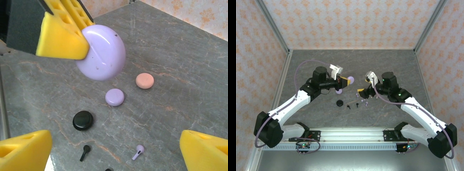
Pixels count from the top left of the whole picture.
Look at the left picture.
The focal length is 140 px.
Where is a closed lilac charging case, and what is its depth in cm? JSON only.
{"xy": [103, 51], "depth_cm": 11.4}
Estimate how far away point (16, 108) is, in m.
0.389
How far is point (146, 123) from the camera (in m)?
0.325
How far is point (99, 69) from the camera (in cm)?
12.0
